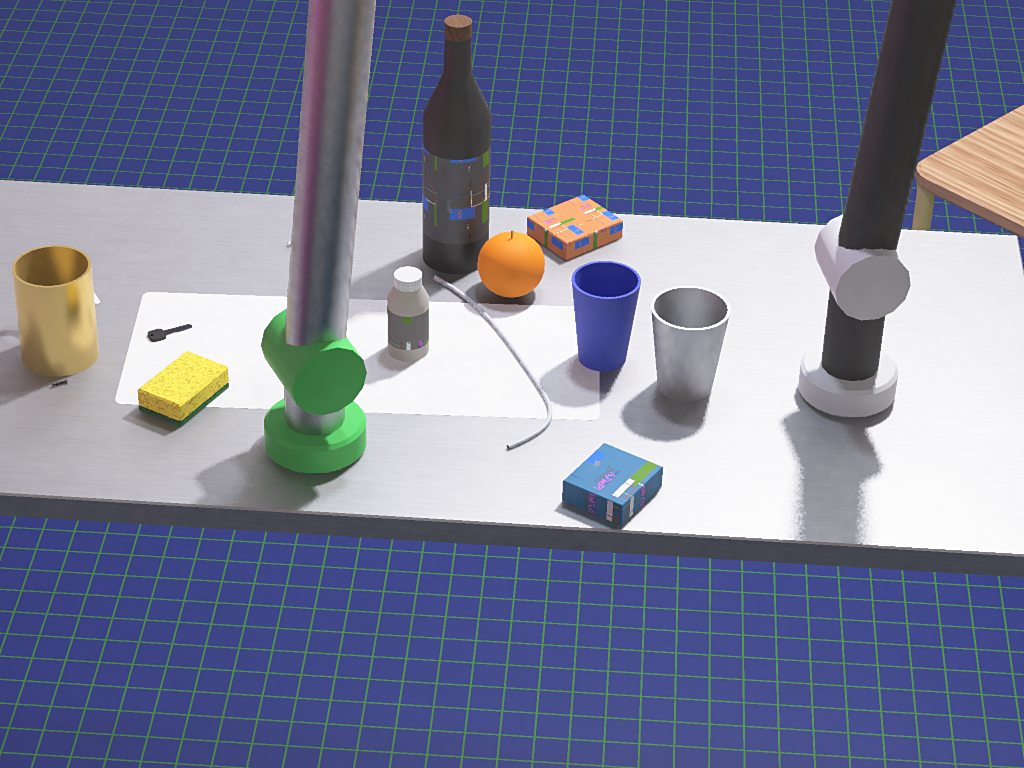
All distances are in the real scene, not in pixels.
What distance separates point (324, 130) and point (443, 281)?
0.51m

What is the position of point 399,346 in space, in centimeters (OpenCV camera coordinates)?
(-12.1, -4.0, 270.0)

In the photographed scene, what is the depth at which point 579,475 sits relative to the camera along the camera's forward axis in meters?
2.51

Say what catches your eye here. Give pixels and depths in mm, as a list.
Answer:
- box (612, 483): 2499 mm
- sponge (183, 388): 2611 mm

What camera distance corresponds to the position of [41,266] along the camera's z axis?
8.792 feet

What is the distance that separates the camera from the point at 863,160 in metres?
2.50

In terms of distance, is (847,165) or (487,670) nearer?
(487,670)

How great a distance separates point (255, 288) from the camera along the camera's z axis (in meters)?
2.82

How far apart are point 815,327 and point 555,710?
92.1 centimetres

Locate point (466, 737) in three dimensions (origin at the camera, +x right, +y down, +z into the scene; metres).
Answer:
(-0.062, 0.485, 3.444)

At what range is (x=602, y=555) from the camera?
12.374 ft

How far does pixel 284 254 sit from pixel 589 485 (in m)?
0.57

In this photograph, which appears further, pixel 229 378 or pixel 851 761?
pixel 851 761

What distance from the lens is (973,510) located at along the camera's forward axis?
8.267 ft

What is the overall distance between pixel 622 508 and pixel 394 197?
2.20m

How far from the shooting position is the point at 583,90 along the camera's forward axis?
4.95 m

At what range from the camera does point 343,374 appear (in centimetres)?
249.1

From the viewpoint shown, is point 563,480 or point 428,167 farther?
point 428,167
